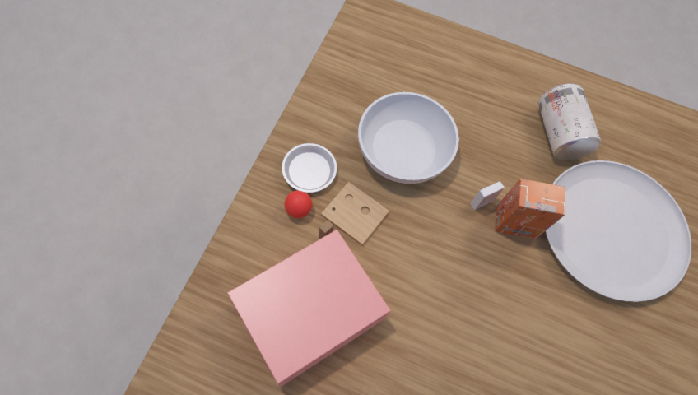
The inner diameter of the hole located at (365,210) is 1.4 centimeters.
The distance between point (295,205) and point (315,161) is 10.4 centimeters.
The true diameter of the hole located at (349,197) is 1.3 centimeters.
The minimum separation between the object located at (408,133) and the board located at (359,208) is 3.9 centimeters.
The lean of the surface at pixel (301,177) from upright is 90 degrees.
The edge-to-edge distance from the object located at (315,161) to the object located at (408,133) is 4.5 centimeters.
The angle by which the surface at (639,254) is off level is 0 degrees.
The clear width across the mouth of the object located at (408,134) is 15.3 centimeters.
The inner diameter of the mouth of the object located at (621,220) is 23.0 centimeters.
